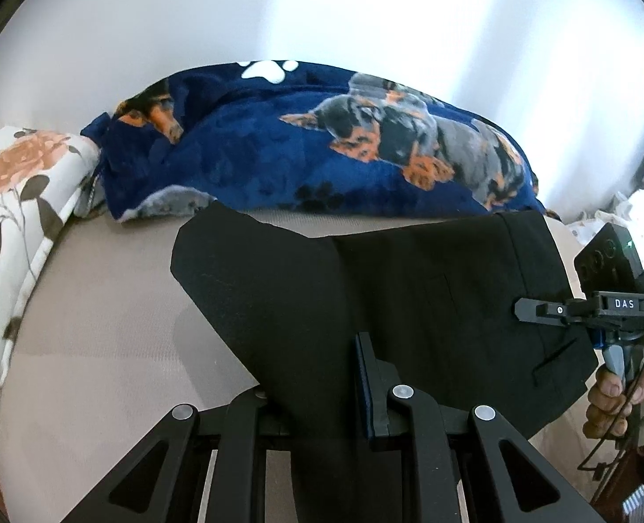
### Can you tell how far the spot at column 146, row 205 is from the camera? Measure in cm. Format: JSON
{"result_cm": 24.4}

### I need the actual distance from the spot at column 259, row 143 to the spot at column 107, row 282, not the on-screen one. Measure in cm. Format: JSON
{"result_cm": 21.5}

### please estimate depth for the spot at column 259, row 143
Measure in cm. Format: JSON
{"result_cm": 26.7}

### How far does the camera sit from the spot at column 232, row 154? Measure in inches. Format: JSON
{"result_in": 10.2}

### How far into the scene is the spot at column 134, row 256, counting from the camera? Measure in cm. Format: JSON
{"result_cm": 23.9}

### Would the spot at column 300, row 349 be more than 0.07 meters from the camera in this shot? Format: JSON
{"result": true}

